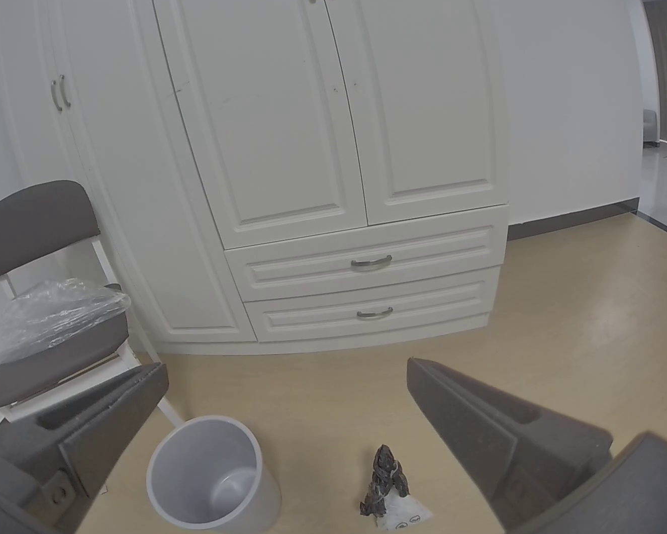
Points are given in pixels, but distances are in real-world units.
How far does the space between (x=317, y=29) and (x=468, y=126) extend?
1.341 feet

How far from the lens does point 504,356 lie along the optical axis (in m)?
0.76

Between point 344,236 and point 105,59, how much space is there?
81.6 centimetres

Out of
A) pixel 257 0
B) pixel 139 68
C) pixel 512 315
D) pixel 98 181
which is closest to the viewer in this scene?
pixel 257 0

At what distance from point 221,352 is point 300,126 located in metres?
0.83

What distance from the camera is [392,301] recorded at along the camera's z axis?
788mm

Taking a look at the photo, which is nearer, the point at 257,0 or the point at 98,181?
the point at 257,0

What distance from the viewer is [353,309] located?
0.80 m

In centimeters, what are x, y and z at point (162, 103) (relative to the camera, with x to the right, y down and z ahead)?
(-40.7, -39.8, 46.8)

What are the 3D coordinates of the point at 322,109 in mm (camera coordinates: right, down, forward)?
(-13, -346, 516)

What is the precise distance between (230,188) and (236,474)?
730mm

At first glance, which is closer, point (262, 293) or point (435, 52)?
point (435, 52)

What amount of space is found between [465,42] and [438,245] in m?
0.50

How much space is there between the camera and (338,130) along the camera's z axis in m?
0.54

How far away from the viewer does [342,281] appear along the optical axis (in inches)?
29.17

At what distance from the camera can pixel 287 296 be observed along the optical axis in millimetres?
765

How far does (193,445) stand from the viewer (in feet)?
1.48

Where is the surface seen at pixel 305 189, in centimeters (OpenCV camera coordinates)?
(-6.3, -18.7, 60.8)

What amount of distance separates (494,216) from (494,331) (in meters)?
0.43

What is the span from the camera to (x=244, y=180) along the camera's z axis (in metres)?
0.59

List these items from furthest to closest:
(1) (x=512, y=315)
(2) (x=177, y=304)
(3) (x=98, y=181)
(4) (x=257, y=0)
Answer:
(1) (x=512, y=315) > (2) (x=177, y=304) > (3) (x=98, y=181) > (4) (x=257, y=0)

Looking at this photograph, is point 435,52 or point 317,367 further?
point 317,367

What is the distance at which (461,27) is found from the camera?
42.6cm
